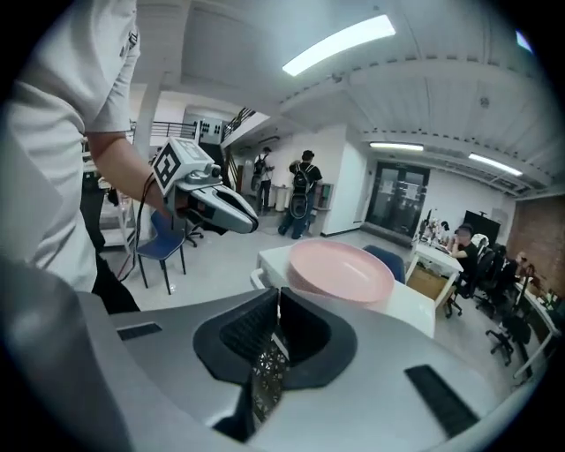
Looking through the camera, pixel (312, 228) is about 3.09 m away.
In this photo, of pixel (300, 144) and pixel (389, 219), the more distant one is pixel (389, 219).
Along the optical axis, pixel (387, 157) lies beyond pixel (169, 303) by 2.70 m.
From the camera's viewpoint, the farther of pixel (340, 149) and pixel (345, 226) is pixel (345, 226).
